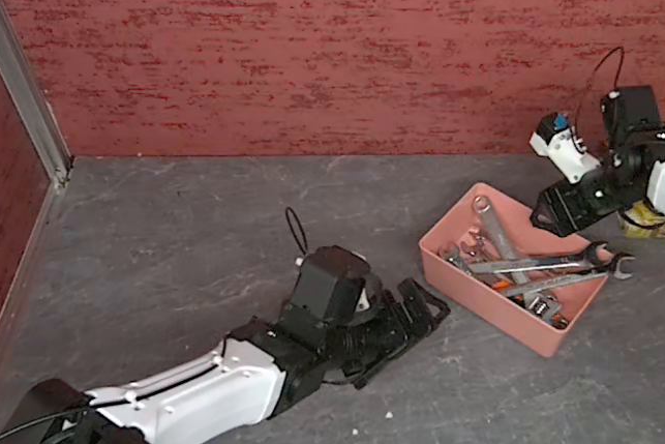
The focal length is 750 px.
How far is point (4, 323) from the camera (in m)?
1.10
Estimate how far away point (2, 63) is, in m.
1.08
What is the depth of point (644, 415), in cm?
96.1
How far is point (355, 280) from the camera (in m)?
0.72
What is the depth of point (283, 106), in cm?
118.8
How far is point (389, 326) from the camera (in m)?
0.80
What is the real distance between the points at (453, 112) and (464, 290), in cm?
34.2
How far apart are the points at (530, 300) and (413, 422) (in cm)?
23.2
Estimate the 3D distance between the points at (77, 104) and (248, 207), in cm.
31.7
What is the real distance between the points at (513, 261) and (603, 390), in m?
0.21
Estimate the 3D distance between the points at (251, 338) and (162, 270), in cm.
48.3
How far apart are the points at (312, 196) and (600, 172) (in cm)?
47.4
